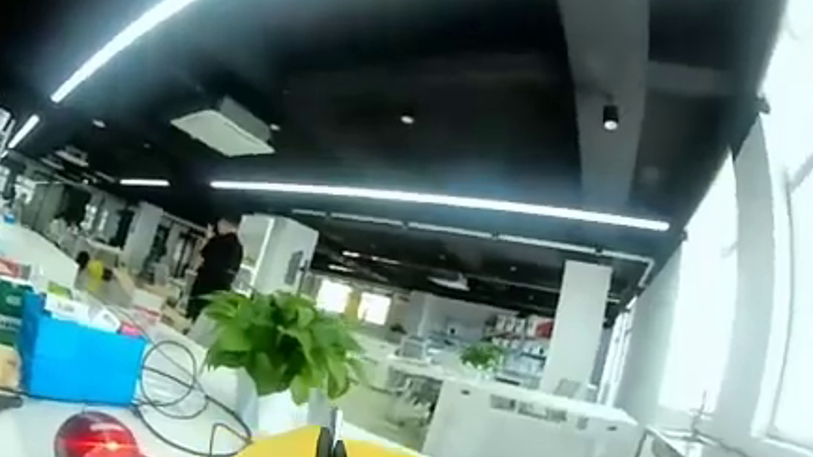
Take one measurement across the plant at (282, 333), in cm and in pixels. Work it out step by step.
True span: about 20.0 cm
Edges: (282, 293), (282, 390)
Span in pixels = 390 - 293 = 97 px
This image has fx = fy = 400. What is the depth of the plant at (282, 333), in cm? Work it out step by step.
Depth = focal length * true span / span in pixels = 400 * 20.0 / 97 = 82.5 cm
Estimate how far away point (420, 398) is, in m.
3.834
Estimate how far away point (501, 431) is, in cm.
89.0
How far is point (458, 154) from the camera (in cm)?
337.7
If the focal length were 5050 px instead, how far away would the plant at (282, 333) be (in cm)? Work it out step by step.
Depth = focal length * true span / span in pixels = 5050 * 20.0 / 97 = 1041.2 cm
